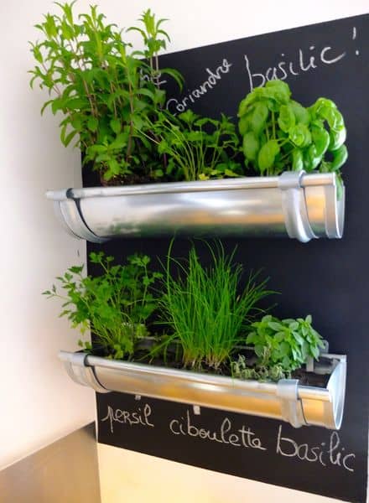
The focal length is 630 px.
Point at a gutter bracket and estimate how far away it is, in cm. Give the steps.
Pixel: (295, 206)
Edge pixels: (288, 171), (303, 242)
Size in the image = sqrt((303 - 288)^2 + (242 - 171)^2) = 73 px
Actual size ≈ 12.8 cm
Depth = focal length * actual size / size in the image = 630 * 12.8 / 73 = 110.5 cm
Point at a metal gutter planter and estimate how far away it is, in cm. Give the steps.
Pixel: (208, 209)
Edge pixels: (57, 211), (344, 204)
Size in the image = sqrt((344 - 57)^2 + (211 - 204)^2) = 287 px
Actual size ≈ 53.6 cm
Depth = focal length * actual size / size in the image = 630 * 53.6 / 287 = 117.7 cm
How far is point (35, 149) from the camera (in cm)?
147.2
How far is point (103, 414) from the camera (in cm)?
159.3
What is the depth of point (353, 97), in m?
1.24
